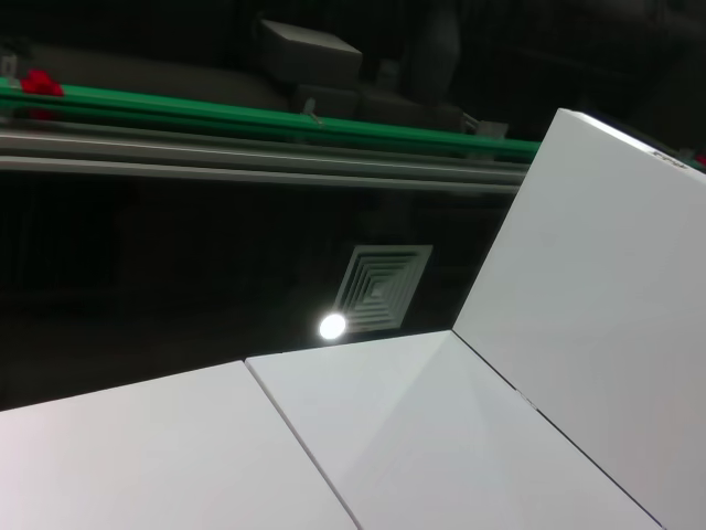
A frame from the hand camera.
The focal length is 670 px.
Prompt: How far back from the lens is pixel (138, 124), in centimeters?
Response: 160.2 centimeters

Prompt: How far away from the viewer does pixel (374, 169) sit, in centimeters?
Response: 202.9 centimeters

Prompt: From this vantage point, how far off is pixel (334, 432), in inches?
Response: 30.9 inches

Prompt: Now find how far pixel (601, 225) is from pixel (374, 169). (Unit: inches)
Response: 47.3 inches

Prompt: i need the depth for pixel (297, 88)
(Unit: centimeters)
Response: 190.2 centimeters

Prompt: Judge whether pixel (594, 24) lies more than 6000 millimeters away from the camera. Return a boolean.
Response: False

